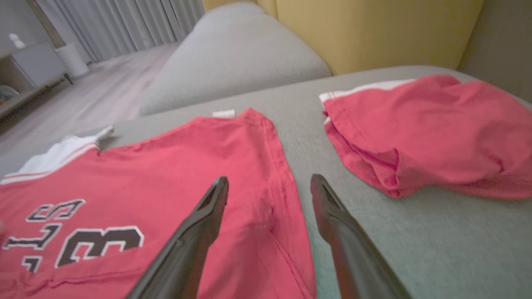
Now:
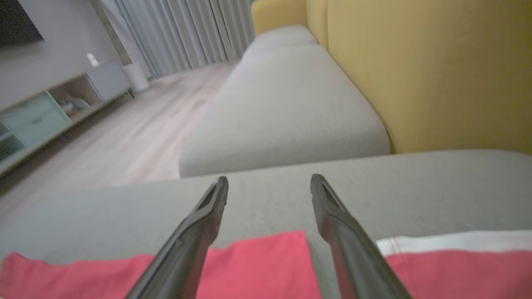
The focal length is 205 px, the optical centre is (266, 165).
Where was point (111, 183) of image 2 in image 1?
hidden
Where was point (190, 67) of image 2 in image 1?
[135, 49]
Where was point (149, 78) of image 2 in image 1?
[87, 63]
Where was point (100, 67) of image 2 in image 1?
[28, 49]
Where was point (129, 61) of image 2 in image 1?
[63, 43]
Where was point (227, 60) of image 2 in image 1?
[176, 41]
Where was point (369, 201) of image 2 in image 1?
[314, 92]
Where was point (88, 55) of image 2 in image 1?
[10, 35]
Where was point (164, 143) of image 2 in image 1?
[115, 121]
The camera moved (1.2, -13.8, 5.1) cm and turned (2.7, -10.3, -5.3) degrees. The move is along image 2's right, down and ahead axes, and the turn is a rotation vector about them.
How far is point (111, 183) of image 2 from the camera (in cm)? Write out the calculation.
In image 1: hidden, so can't triangulate
Depth by eye ≈ 115.6 cm
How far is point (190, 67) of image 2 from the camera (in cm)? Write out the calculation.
In image 1: (135, 49)
Lens distortion: small
Corrected for the turn = (135, 49) rotated by (-2.7, 10.3, 5.3) degrees = (194, 62)
Parallax in y = 62 − 67 = -5 px, too small to triangulate
Depth by eye ≈ 338.3 cm
